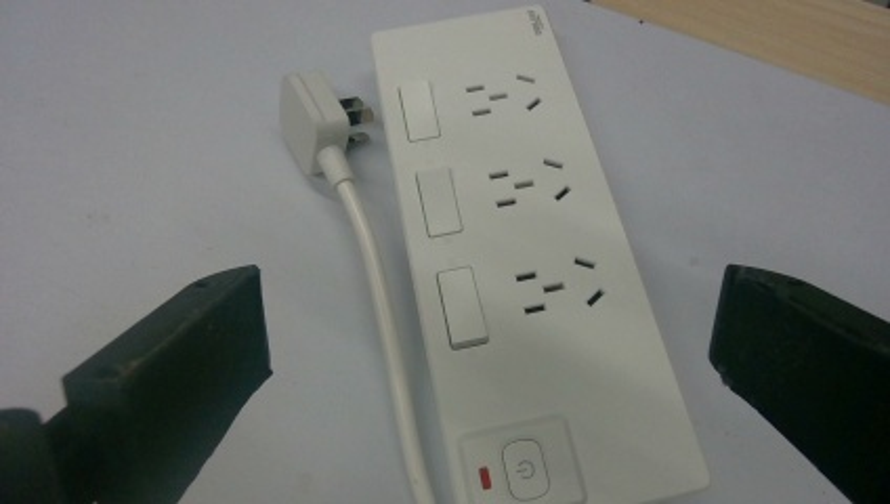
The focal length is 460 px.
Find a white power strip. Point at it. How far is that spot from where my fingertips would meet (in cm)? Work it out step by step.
Where the fingertips would meet: pixel (480, 286), depth ≈ 11.2 cm
White power strip: pixel (525, 253), depth ≈ 17.5 cm
Ahead = object depth − fingertip depth = 17.5 − 11.2 = 6.3 cm
Right of the fingertips ≈ 2.3 cm
Down from the fingertips ≈ -0.8 cm
Straight-line distance = √(ahead² + right² + down²) = √(6.3² + 2.3² + (-0.8)²) = 6.8 cm
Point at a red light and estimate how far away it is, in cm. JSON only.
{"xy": [485, 479], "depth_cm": 14.8}
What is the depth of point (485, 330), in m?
0.164
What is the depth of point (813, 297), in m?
0.076
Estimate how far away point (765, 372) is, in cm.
8.1
